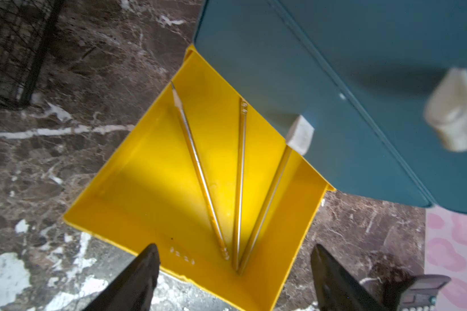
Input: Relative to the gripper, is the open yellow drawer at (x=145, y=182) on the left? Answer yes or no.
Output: Yes.
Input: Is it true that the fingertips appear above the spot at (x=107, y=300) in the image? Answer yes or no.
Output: Yes.
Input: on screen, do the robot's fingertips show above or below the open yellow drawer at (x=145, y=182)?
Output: In the image, the robot's fingertips are below the open yellow drawer at (x=145, y=182).
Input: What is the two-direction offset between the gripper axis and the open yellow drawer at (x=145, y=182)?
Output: The gripper should go 3.6 inches to the left and 1.2 inches down.
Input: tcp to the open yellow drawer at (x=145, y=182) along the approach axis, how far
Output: Looks like 3.8 inches.
